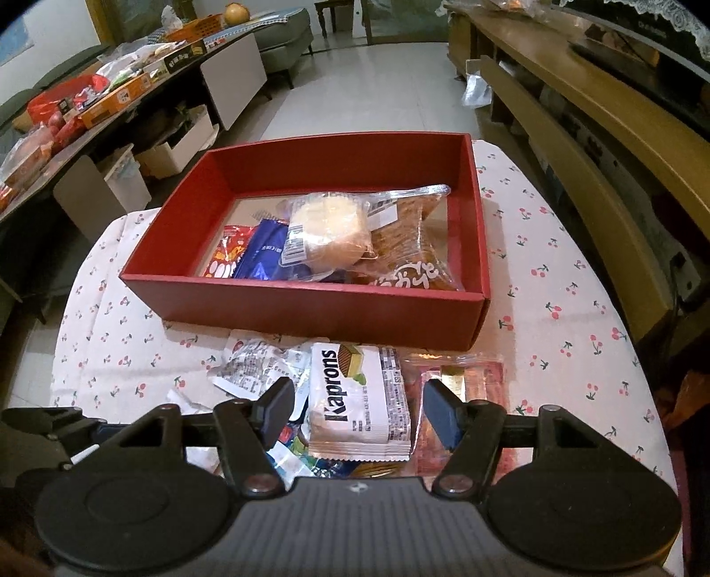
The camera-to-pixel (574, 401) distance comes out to 19.6 cm.
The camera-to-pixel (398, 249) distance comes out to 24.0 cm.
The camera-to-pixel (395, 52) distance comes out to 168.6 cm.
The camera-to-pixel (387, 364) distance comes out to 21.1 cm.
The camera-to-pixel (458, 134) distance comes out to 26.6 cm.
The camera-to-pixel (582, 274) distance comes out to 25.2 cm.
